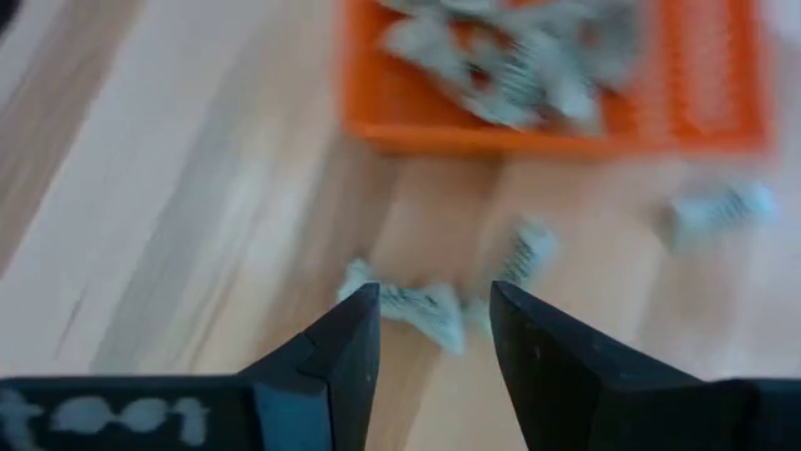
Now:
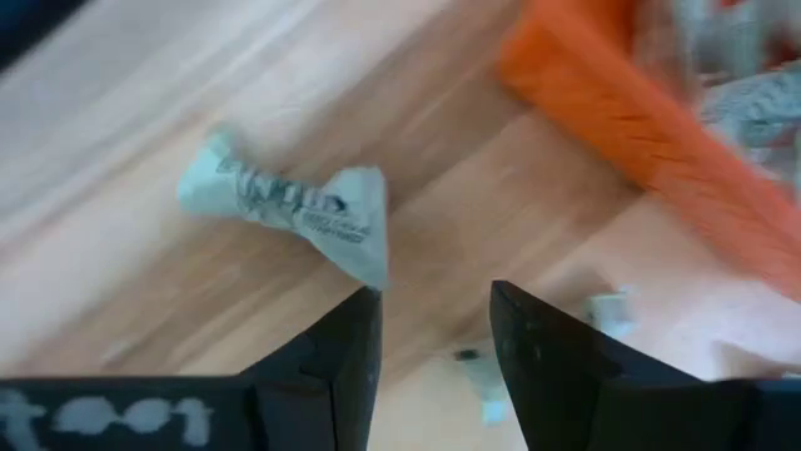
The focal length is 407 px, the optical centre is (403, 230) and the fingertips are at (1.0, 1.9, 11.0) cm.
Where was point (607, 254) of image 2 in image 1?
[510, 203]
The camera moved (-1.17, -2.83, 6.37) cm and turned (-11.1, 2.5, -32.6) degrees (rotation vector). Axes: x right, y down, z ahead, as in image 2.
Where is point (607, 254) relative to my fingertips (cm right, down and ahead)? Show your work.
Same point in image 1: (510, 203)
Lens distortion: small
Without the rotation = (510, 203) rotated by (11.1, -2.5, 32.6) degrees = (513, 185)
Shift in x = 513 - 607 = -94 px
Pixels from centre = 513 - 403 = 110 px
Depth = (focal length · move right - pixels from centre · move ahead) / shift = (407 · (-1.17) - 110 · 6.37) / (-94) = (-476.19 - 700.7) / (-94) = -1176.89 / (-94) = 12.5 cm
Right of the camera = (x - centre x) · depth / focal length = (607 - 403) · 12.5 / 407 = 6.3 cm
Down from the camera = (y - centre y) · depth / focal length = (254 - 230) · 12.5 / 407 = 0.7 cm
From the fingertips = (right, down, depth) - fingertips = (6.3, 0.7, 12.5) - (1.0, 1.9, 11.0) = (5.3, -1.2, 1.5) cm
Between the fingers? no
